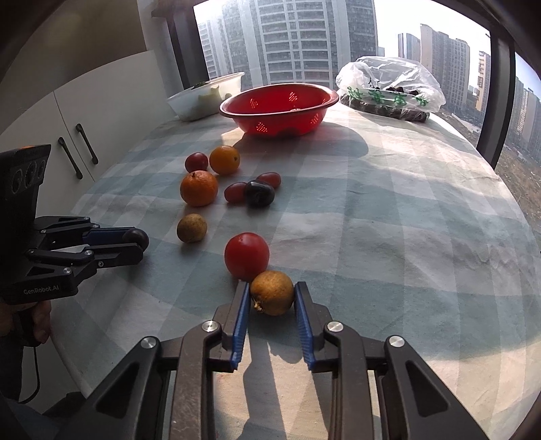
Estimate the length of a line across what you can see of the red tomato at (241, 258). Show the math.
True span ~ 3.1 cm
Endpoints: (228, 269), (265, 241)
Apparent span = sqrt((265 - 228)**2 + (269 - 241)**2) = 46 px
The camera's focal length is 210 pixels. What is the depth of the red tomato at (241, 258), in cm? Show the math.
Distance = focal length * true span / apparent span = 210 * 3.1 / 46 = 14.2 cm
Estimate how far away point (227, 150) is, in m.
0.223
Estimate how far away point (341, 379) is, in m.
0.052
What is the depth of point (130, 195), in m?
0.252
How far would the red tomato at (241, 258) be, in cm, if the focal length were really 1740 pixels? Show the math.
Distance = focal length * true span / apparent span = 1740 * 3.1 / 46 = 117.3 cm
